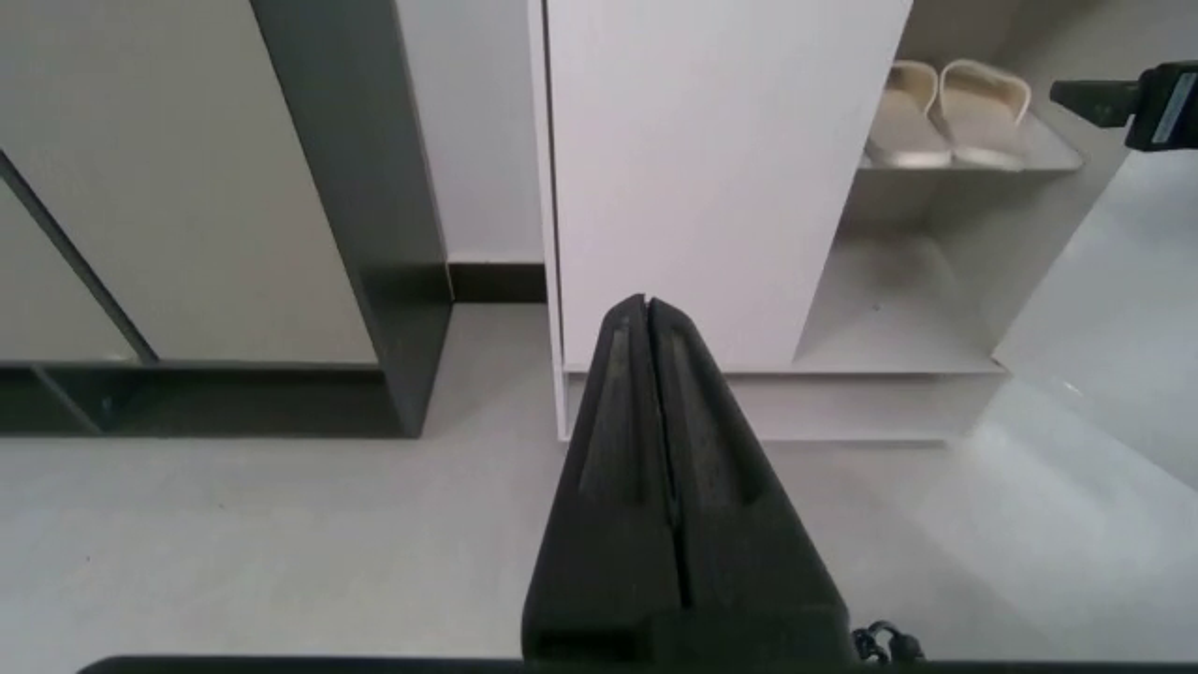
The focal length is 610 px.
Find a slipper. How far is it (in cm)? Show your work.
Location: (983, 92)
Endpoints: (936, 110), (1020, 118)
Apparent span = √((1020 − 936)² + (118 − 110)²) = 84 px
Actual span ≈ 7.7 cm
Depth = focal length × actual span / apparent span = 610 × 7.7 / 84 = 55.9 cm
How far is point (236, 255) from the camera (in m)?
0.515
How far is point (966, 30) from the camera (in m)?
0.619
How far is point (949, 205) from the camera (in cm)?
70.7
